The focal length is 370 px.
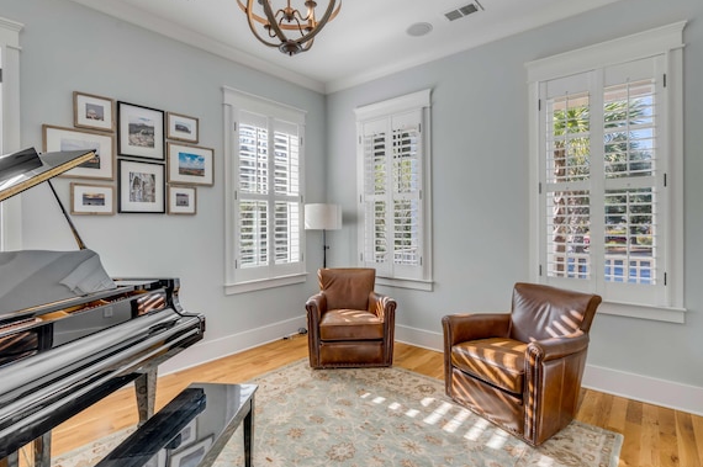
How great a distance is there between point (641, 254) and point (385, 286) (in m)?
2.37

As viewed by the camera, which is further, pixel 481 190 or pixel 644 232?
pixel 481 190

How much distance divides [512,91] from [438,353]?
262cm

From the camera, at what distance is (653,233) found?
278 cm

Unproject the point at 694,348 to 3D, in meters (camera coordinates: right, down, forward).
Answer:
(2.40, 0.80, 2.68)

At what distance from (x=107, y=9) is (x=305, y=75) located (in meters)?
2.13

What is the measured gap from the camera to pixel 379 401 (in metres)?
2.80

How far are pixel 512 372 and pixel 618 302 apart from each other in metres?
1.27

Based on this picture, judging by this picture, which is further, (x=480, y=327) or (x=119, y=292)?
(x=480, y=327)

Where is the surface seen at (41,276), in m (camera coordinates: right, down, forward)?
(-1.46, 0.20, 1.74)

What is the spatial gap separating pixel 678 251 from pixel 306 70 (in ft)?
12.8

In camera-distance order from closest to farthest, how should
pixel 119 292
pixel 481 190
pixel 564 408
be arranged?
1. pixel 119 292
2. pixel 564 408
3. pixel 481 190

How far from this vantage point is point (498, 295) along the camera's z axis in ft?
11.6

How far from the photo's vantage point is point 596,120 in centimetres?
297

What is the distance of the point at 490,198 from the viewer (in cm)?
357

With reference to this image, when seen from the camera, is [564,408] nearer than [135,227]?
Yes

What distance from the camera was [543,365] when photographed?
7.14 feet

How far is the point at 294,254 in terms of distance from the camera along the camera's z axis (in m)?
4.50

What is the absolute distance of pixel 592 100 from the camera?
2.99m

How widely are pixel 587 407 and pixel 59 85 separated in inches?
178

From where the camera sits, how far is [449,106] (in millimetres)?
3794

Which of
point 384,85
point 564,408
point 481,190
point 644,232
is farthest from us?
point 384,85

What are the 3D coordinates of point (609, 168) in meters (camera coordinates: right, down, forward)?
(2.01, -0.51, 2.93)
